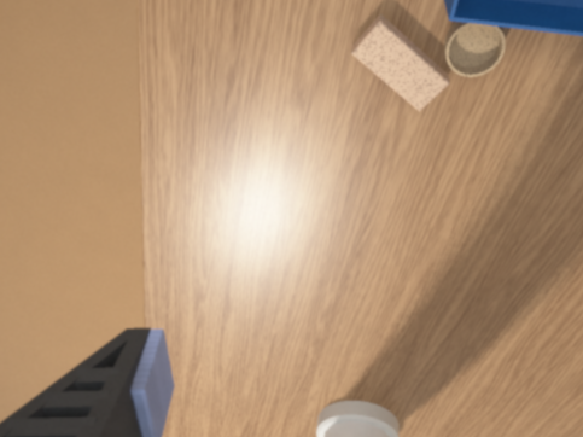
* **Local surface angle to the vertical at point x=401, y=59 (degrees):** 90
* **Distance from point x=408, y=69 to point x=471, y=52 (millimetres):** 37
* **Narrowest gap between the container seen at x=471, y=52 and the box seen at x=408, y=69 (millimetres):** 7
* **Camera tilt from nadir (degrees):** 39
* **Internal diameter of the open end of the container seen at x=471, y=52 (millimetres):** 29
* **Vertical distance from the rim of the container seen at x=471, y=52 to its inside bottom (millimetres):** 10
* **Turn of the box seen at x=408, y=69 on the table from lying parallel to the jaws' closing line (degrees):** 39
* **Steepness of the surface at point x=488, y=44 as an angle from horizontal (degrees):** 0
